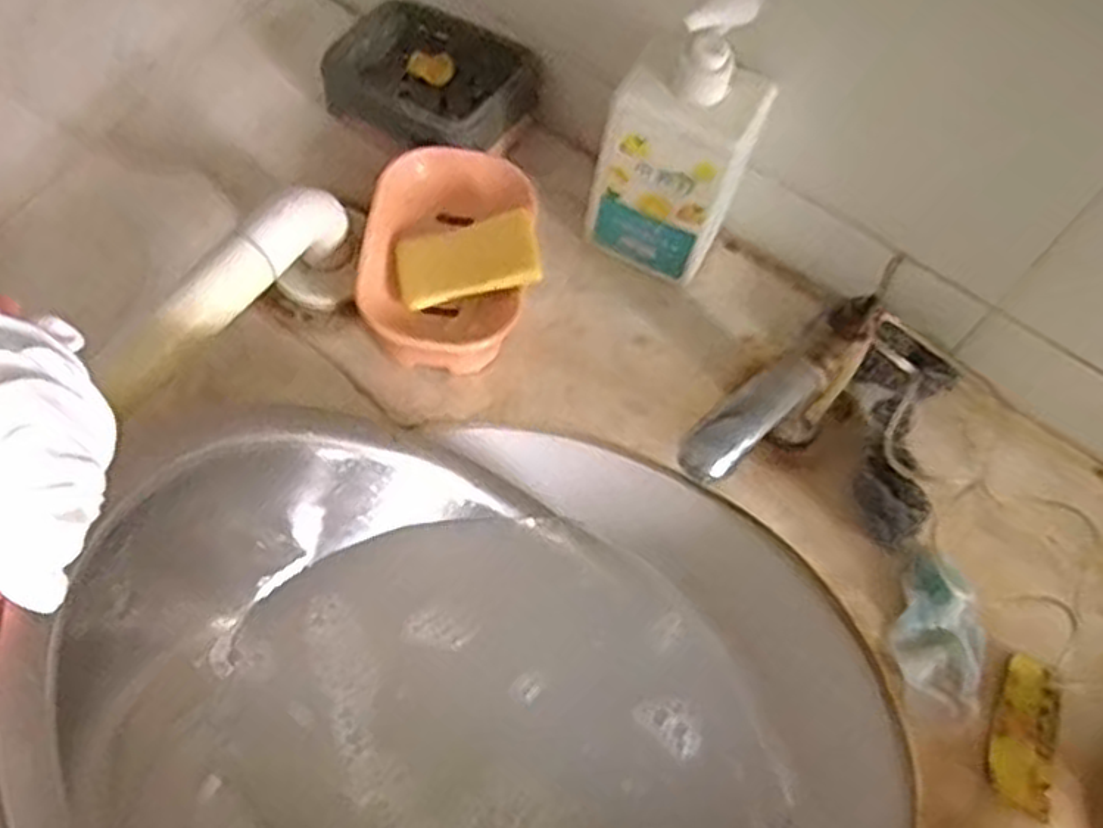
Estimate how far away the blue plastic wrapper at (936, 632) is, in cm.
53.6
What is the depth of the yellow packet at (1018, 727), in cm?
52.3
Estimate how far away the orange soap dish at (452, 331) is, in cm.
59.8
